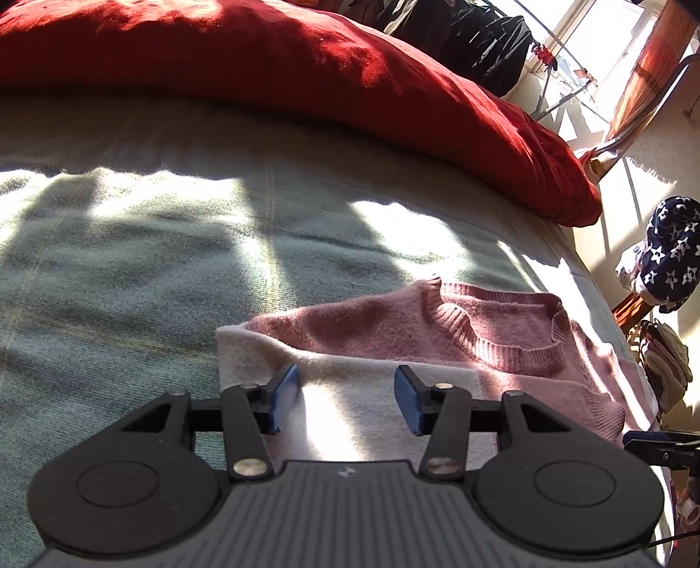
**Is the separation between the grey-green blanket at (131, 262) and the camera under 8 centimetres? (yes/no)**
no

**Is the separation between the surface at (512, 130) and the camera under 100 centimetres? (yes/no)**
yes

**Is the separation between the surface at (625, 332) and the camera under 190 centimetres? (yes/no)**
yes

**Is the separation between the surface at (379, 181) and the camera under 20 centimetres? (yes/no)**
no

